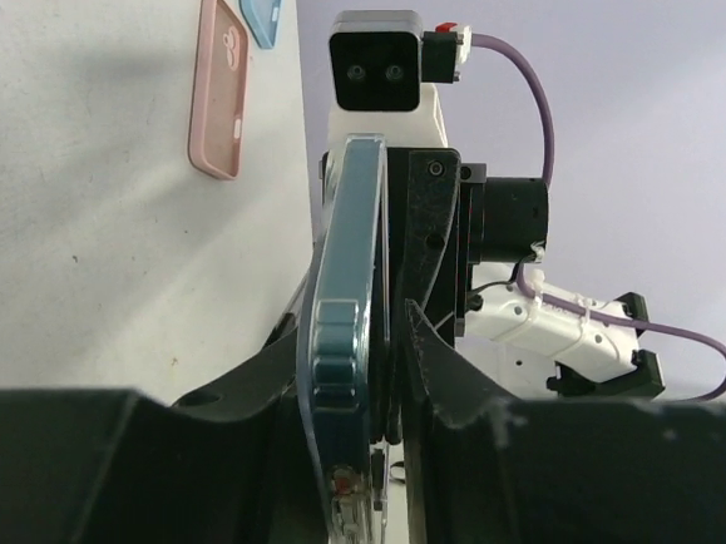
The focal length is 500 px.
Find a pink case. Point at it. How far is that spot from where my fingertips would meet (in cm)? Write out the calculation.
Where the fingertips would meet: pixel (373, 305), depth ≈ 14.9 cm
Pink case: pixel (221, 70), depth ≈ 44.3 cm
Forward = object depth - fingertip depth = 44.3 - 14.9 = 29.4 cm
Right of the fingertips ≈ -14.7 cm
Down from the fingertips ≈ -17.8 cm
Straight-line distance = √(forward² + right² + down²) = √(29.4² + (-14.7)² + (-17.8)²) = 37.4 cm
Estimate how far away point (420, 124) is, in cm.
24.6
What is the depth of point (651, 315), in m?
0.861
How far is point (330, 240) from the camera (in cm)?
9.0
